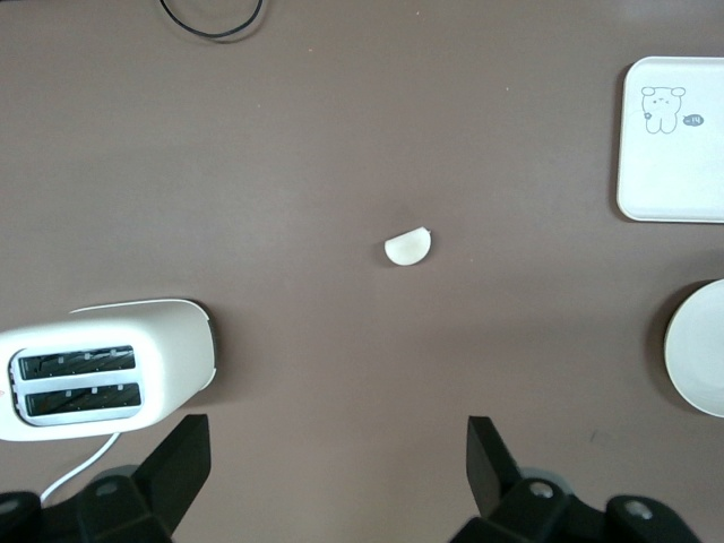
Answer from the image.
Tell me how wide the bun is.
a. 2.2 cm
b. 4.5 cm
c. 9.2 cm
b. 4.5 cm
the white two-slot toaster vs the round cream plate, which is further away
a. the round cream plate
b. the white two-slot toaster
a. the round cream plate
Compute the depth of the bun in camera coordinates.
a. 105.2 cm
b. 59.4 cm
c. 186.2 cm
b. 59.4 cm
How long does the bun measure from end to end?
a. 6.4 cm
b. 12.3 cm
a. 6.4 cm
If I drew a straight line from the bun at (407, 246) to the round cream plate at (701, 362), how long would it be?
a. 45.3 cm
b. 135.7 cm
c. 78.4 cm
a. 45.3 cm
